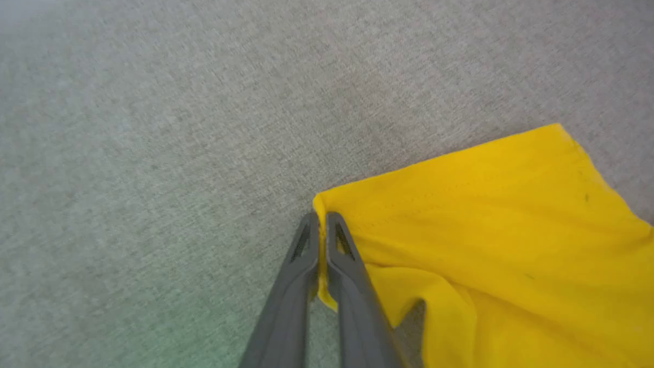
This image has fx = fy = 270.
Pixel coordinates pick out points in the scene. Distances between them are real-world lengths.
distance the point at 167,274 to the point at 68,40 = 111 mm.
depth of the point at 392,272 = 98 mm.
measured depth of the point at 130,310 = 92 mm.
